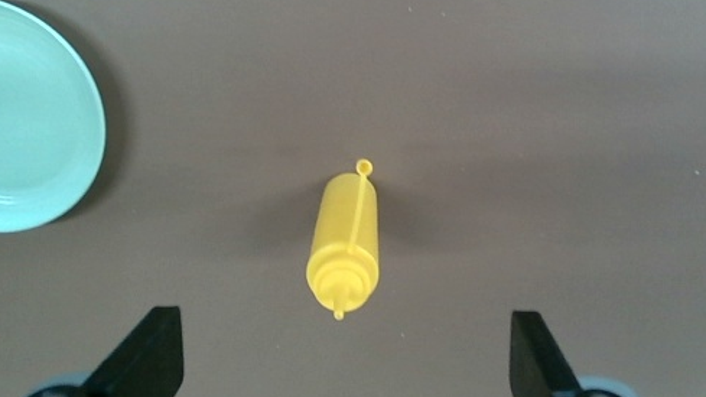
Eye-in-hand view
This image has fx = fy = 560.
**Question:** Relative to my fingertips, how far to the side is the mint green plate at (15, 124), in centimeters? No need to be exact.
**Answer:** 30 left

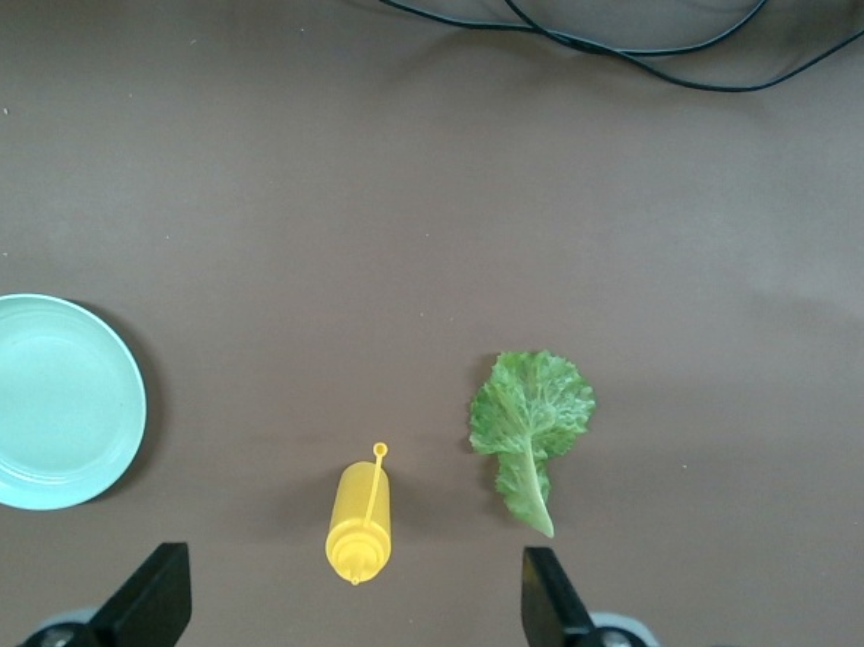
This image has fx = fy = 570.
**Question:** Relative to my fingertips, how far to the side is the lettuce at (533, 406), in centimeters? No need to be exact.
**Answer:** 14 right

